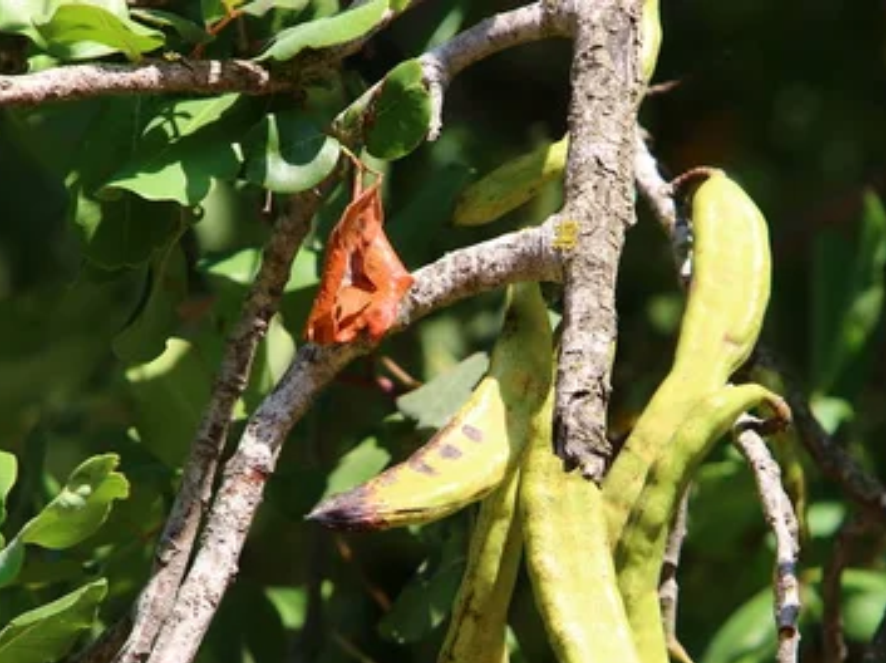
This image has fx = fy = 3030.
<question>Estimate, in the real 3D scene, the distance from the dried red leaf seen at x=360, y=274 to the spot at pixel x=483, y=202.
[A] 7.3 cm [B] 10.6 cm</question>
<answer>B</answer>
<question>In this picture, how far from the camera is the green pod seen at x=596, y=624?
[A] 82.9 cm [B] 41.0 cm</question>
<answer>A</answer>
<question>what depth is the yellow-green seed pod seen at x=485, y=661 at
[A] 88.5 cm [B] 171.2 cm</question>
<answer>A</answer>
